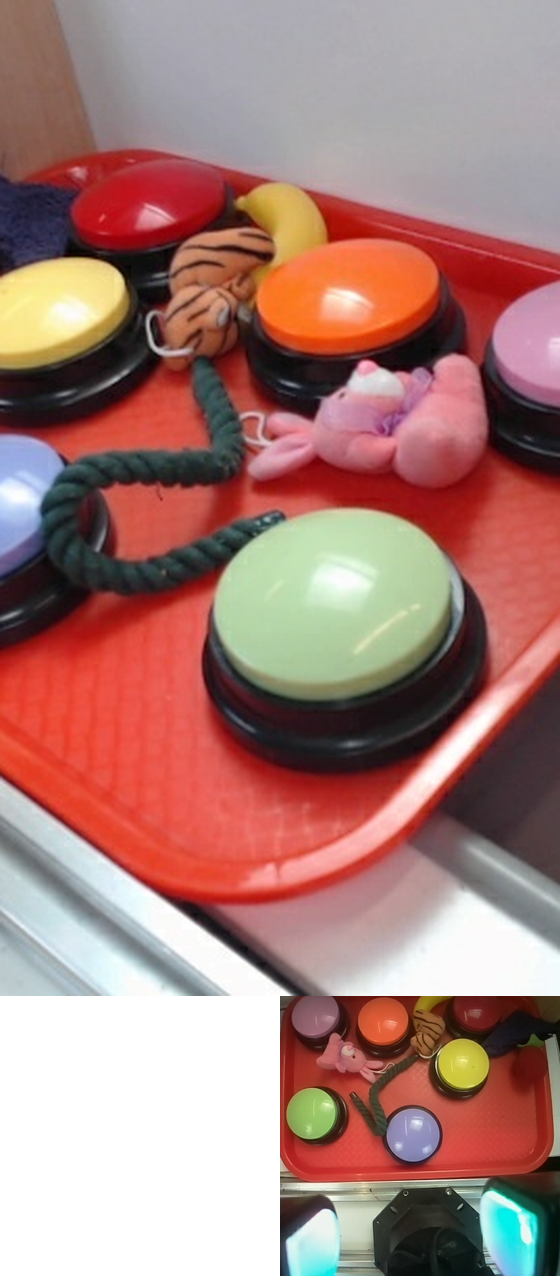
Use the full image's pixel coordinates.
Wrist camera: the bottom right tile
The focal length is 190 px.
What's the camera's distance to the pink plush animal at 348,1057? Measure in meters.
Around 0.26m

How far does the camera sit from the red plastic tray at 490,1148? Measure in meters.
Around 0.29m

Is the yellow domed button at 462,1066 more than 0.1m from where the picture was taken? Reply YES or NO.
YES

